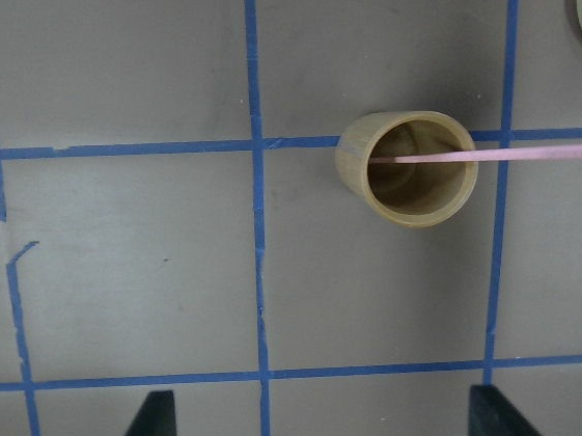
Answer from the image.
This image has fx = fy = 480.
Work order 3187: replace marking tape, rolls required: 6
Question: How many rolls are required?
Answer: 6 rolls

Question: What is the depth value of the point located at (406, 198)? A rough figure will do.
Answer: 419 millimeters

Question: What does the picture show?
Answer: A tan cup lies on its side on a grey surface marked with blue lines, with a pink stick reaching into its opening.

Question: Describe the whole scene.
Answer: A grey surface is divided into a grid by blue lines. Towards the upper right, a tan cup lies on its side with a thin pink stick running from the right edge into its opening. Dark shapes, probably the gripper's fingers, show at the bottom edge, and part of a pale round object is cut off at the top right corner.

